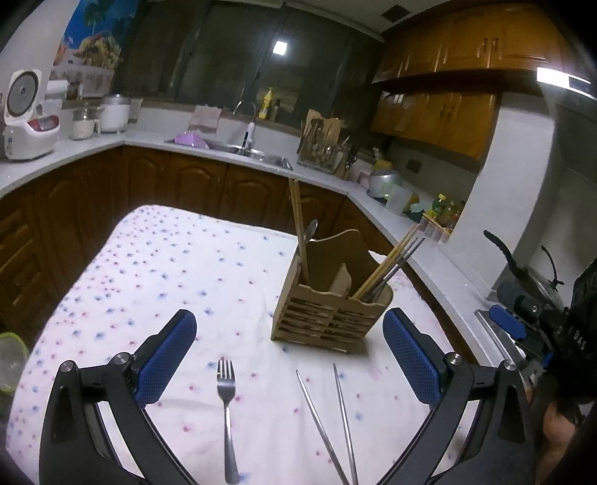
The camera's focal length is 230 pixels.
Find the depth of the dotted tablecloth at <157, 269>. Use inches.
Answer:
14.7 inches
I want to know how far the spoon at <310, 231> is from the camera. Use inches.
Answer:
12.1 inches
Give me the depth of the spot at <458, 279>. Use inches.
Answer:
26.4 inches
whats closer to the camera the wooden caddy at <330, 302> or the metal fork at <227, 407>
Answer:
the metal fork
